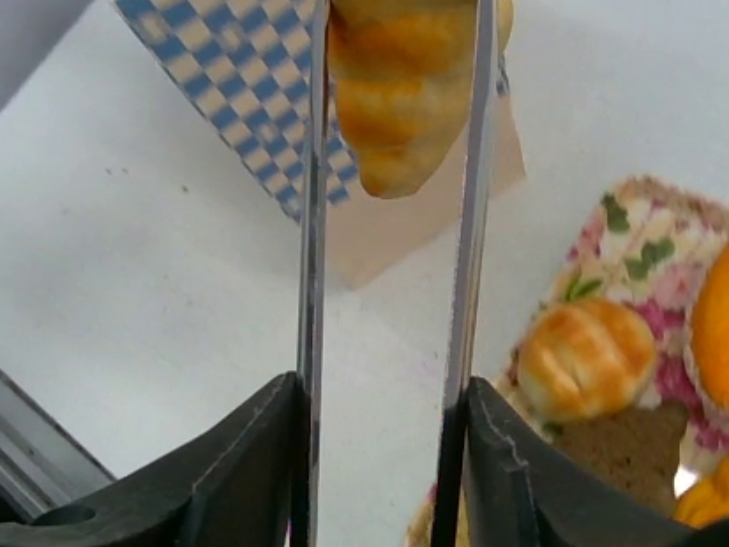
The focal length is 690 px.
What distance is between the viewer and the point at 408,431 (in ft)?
1.481

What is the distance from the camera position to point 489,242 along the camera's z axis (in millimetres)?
486

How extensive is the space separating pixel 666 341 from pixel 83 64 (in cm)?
59.1

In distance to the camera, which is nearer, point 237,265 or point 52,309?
point 237,265

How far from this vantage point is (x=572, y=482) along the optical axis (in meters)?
0.087

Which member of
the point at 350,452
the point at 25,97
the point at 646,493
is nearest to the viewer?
the point at 646,493

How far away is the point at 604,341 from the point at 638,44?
25.1 cm

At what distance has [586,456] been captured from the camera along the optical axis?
13.96 inches

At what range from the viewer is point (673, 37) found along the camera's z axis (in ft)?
1.645

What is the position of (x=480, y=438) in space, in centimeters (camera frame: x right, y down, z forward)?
(1.9, 2.6, 10.8)

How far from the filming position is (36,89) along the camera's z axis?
0.708 meters

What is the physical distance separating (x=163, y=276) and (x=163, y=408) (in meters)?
0.110

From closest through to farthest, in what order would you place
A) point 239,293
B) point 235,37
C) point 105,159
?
1. point 235,37
2. point 239,293
3. point 105,159

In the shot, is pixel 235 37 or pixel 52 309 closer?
pixel 235 37

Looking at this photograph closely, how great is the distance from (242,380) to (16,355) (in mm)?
214

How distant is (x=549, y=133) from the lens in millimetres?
504

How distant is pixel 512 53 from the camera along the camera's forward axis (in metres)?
0.542

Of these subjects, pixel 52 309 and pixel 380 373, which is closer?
pixel 380 373

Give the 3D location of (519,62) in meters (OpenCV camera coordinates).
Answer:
(0.121, -0.162, 0.537)

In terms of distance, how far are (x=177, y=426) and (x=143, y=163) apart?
24.3 centimetres

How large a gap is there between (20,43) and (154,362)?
1.340 ft

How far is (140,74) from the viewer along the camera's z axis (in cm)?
66.8

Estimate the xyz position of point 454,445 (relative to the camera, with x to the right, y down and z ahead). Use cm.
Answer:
(1.8, 3.5, 13.7)
